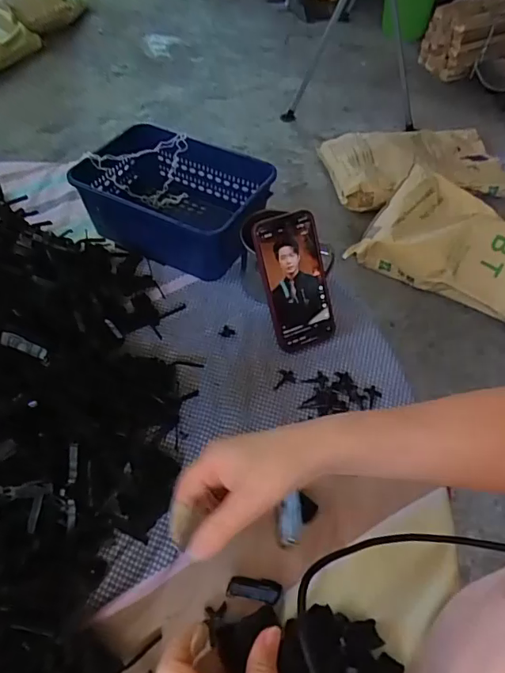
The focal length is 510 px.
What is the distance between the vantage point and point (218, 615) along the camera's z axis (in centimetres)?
44.8

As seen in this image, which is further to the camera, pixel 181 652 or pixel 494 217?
pixel 494 217

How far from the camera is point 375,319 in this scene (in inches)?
70.45

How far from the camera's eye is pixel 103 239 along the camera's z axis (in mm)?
760

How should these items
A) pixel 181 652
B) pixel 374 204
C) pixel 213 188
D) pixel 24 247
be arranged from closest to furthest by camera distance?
1. pixel 181 652
2. pixel 24 247
3. pixel 213 188
4. pixel 374 204

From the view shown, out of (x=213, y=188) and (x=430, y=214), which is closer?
(x=213, y=188)

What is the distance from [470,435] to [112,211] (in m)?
0.56

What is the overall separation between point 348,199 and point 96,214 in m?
1.56

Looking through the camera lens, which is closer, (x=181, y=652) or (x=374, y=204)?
(x=181, y=652)

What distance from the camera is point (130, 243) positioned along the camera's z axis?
756 millimetres

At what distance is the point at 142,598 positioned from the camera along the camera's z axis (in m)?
0.46

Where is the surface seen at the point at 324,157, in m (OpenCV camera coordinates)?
(0.343, -0.859, 2.440)

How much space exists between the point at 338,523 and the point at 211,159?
54.9 cm

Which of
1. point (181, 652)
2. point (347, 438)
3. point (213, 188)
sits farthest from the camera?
point (213, 188)

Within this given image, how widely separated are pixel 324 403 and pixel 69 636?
336 mm

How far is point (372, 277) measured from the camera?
1.89 m

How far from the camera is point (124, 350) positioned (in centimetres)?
61.7

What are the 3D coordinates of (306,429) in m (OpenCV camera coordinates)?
(0.038, 0.065, 0.353)

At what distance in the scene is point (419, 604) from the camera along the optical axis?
460mm

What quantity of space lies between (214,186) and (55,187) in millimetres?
270

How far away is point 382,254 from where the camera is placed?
183.7cm

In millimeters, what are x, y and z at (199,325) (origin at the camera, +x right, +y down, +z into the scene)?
(-68, -15, 658)

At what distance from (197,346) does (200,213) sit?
275mm
